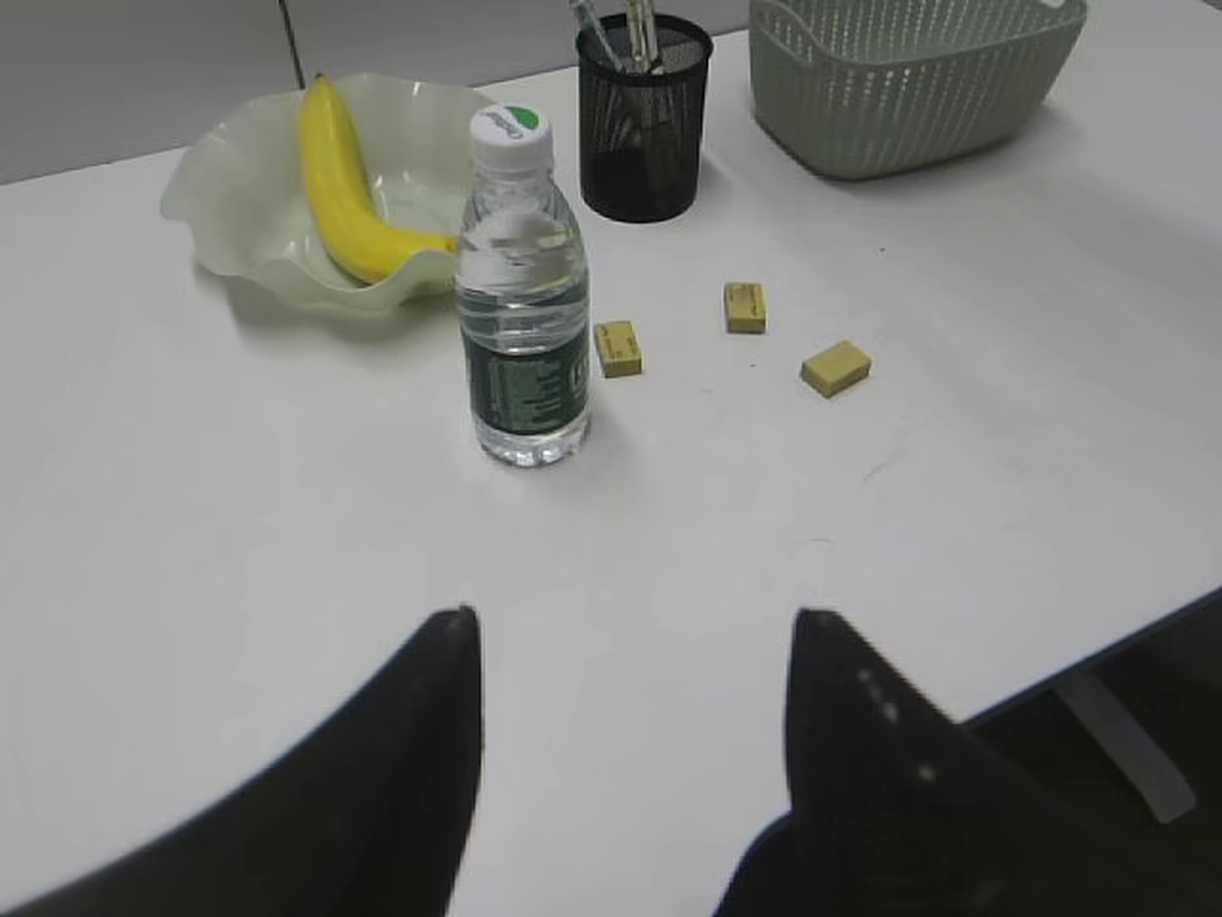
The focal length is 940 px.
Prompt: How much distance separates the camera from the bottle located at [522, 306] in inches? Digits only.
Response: 14.9

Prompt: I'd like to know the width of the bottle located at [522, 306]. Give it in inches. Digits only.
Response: 2.2

